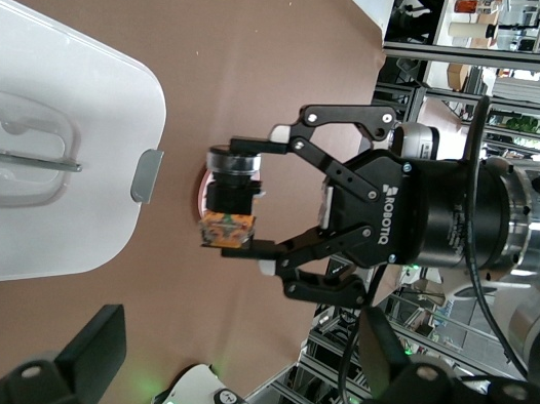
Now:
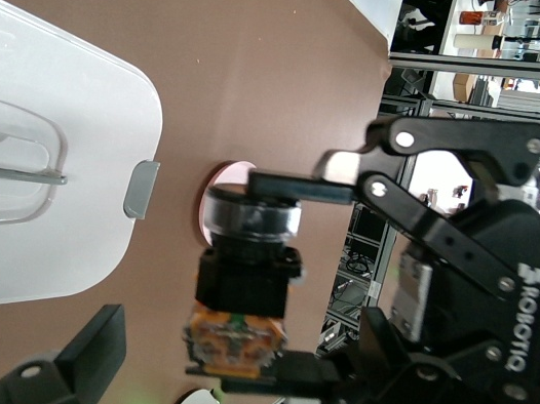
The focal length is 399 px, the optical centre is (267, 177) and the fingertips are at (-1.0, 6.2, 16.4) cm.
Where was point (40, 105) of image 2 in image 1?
[56, 99]
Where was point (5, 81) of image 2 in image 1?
[26, 78]
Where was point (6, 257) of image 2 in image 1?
[28, 237]
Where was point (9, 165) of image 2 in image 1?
[31, 154]
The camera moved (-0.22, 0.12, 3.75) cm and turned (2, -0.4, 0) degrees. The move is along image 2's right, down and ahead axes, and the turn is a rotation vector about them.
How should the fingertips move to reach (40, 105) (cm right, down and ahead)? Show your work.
Match in image 1: (56, 99)
Lens distortion: small
Corrected for the turn = (56, 99) rotated by (-2, 0.4, 0) degrees = (61, 114)
Parallax in x = 61 - 40 = 21 px
Pixels from centre = 61 - 267 = -206 px
Depth = (focal length * move right - pixels from centre * move ahead) / parallax = (399 * (-0.22) - (-206) * 3.75) / 21 = (-87.78 - (-772.5)) / 21 = 684.72 / 21 = 32.6 cm
Right of the camera: about -18.7 cm
Down from the camera: about -6.0 cm
From the fingertips = (right, down, depth) - fingertips = (-18.7, -6.0, 32.6) - (-1.0, 6.2, 16.4) = (-17.7, -12.2, 16.2) cm
Is that point where the fingertips would close? no
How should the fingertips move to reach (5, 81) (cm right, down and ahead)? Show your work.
Match in image 1: (26, 78)
Lens distortion: small
Corrected for the turn = (26, 78) rotated by (-2, 0.4, 0) degrees = (32, 93)
Parallax in x = 32 - 5 = 27 px
Pixels from centre = 32 - 267 = -235 px
Depth = (focal length * move right - pixels from centre * move ahead) / parallax = (399 * (-0.22) - (-235) * 3.75) / 27 = (-87.78 - (-881.25)) / 27 = 793.47 / 27 = 29.4 cm
Right of the camera: about -19.5 cm
Down from the camera: about -7.2 cm
From the fingertips = (right, down, depth) - fingertips = (-19.5, -7.2, 29.4) - (-1.0, 6.2, 16.4) = (-18.5, -13.4, 13.0) cm
Is that point where the fingertips would close? no
